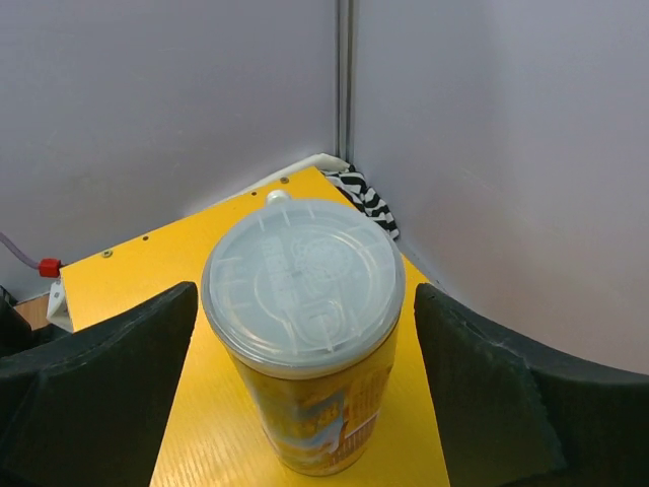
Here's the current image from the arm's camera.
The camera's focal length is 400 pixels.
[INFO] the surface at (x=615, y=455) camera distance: 52 mm
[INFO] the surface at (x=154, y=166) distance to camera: 719 mm
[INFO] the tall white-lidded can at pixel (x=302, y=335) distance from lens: 112 mm
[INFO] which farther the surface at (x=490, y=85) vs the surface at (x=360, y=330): the surface at (x=490, y=85)
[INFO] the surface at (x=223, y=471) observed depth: 214 mm
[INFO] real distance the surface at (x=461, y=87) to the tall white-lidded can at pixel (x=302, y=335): 494 mm
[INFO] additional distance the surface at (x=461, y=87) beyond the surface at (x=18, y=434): 446 mm
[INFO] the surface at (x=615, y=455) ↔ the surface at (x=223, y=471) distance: 211 mm
